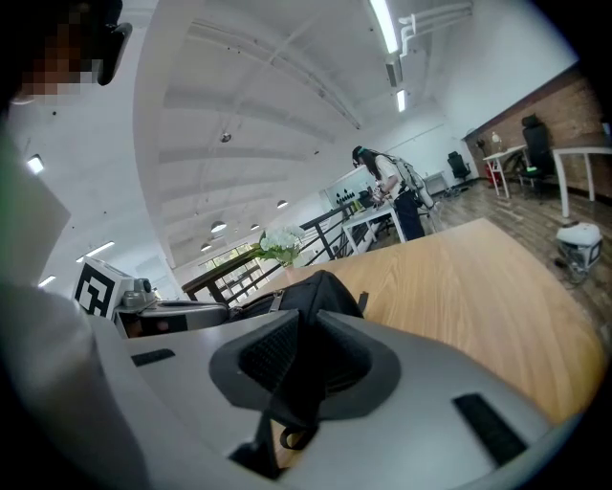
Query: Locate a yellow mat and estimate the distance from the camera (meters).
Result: No yellow mat in view, so I can't say.
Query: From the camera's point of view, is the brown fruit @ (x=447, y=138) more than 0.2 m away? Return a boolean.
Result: The camera can't see the brown fruit from here.
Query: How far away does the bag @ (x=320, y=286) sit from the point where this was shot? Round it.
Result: 0.13 m
